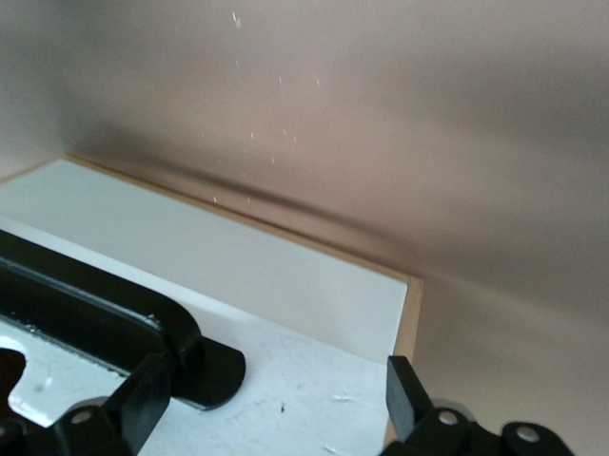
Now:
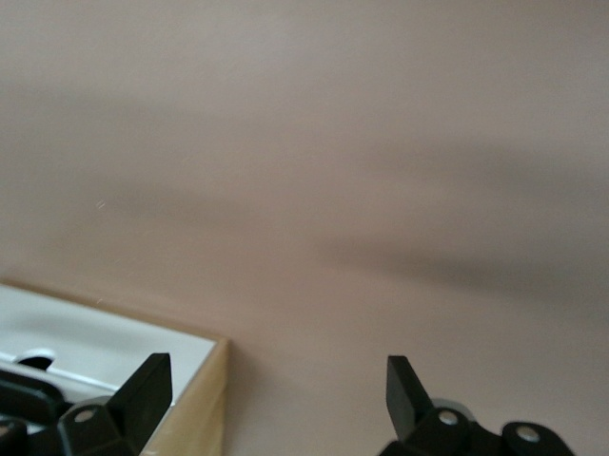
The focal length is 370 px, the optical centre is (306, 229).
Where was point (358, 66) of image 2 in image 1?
out of view
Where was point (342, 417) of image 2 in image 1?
[592, 414]
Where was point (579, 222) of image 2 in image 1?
out of view
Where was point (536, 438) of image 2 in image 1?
on the gripper
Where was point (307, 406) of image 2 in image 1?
[534, 388]
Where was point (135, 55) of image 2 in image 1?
out of view
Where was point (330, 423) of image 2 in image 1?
[564, 416]
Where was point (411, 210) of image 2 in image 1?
out of view
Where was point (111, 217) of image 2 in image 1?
[259, 34]
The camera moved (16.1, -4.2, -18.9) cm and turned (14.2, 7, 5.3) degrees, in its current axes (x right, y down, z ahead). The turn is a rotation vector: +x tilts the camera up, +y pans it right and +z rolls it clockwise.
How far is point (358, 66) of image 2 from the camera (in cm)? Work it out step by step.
Same point in image 1: out of view, so can't triangulate
Estimated depth ≈ 31.7 cm
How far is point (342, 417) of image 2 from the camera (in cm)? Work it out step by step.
Same point in image 1: (592, 414)
Lens distortion: small
Corrected for the turn = (592, 414) rotated by (-14.2, -7, -5.3) degrees = (583, 493)
Shift in x = 583 - 342 = 241 px
Pixels from centre = 583 - 306 = 277 px
Depth = (focal length * move right - pixels from centre * move ahead) / shift = (370 * 16.1 - 277 * (-18.9)) / 241 = (5957 - (-5235.3)) / 241 = 11192.3 / 241 = 46.4 cm
